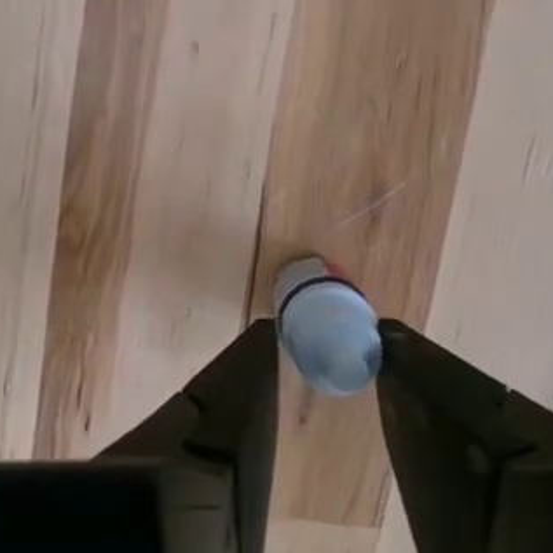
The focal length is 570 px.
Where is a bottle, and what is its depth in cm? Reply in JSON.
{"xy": [328, 335], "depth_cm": 9.2}
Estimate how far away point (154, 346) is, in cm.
13.3
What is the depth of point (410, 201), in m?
0.132
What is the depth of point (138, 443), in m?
0.061
